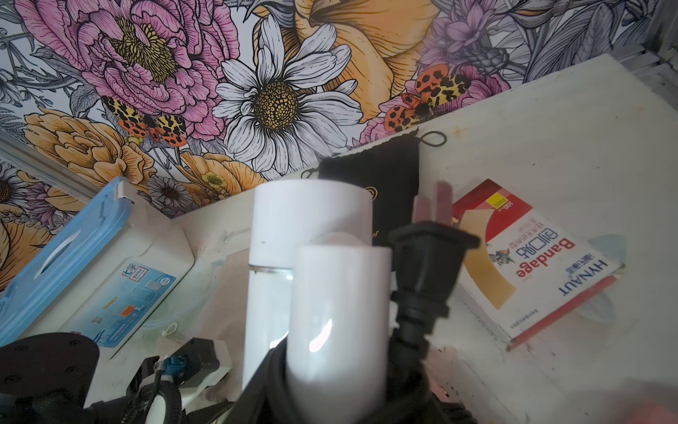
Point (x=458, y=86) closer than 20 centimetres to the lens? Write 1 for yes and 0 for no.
0
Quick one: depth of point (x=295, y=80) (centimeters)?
approximately 43.1 centimetres
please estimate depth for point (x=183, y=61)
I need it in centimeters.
approximately 41.2 centimetres
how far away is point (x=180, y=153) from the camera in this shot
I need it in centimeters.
approximately 56.6 centimetres
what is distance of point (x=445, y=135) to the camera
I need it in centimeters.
approximately 39.8 centimetres
